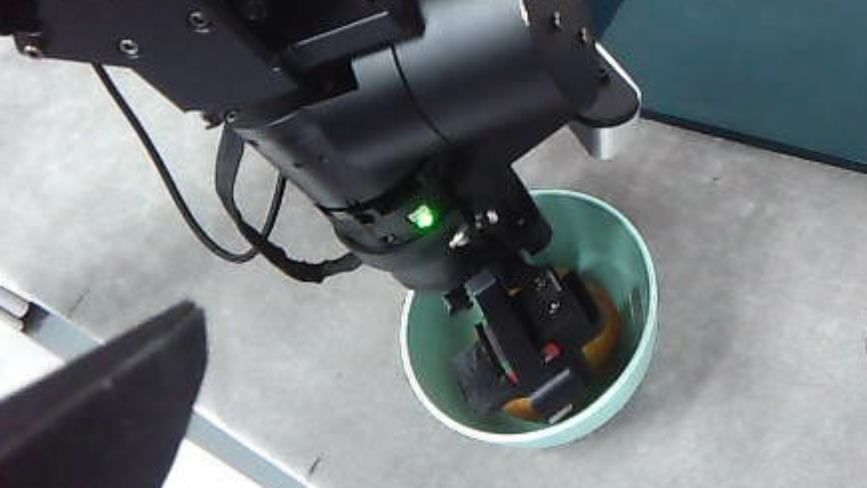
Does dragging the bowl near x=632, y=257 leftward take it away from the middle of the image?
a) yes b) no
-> b) no
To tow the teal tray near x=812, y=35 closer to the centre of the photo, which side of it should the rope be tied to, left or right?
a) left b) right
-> a) left
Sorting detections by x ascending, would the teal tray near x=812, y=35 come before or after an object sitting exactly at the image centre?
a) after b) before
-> a) after
